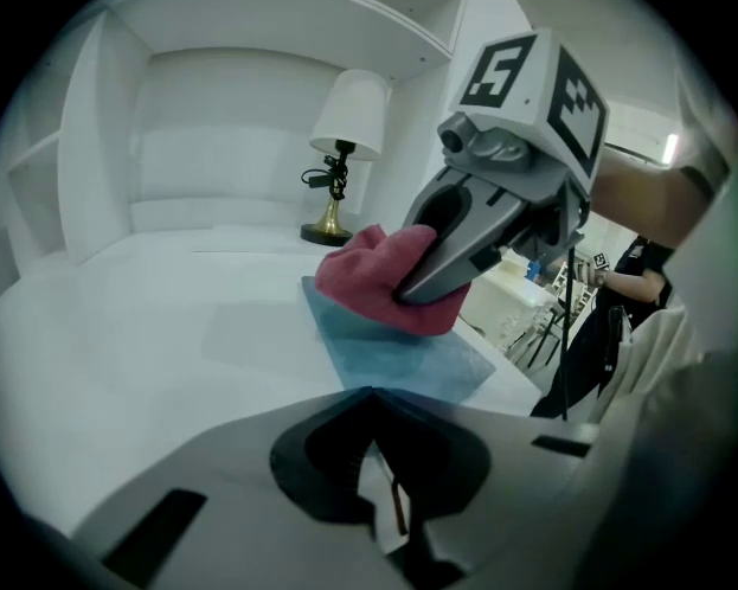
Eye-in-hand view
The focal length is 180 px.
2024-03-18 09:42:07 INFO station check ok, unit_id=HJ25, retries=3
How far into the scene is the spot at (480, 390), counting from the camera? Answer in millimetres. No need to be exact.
139 mm
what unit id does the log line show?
HJ25
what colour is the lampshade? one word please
white
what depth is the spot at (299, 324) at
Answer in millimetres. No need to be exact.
165 mm
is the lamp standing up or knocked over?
standing upright
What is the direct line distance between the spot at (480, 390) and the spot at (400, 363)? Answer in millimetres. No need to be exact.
83 mm
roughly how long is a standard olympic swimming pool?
an olympic swimming pool is 50 metres long.
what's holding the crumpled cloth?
a grey gripper
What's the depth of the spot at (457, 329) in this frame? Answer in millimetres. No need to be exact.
228 mm
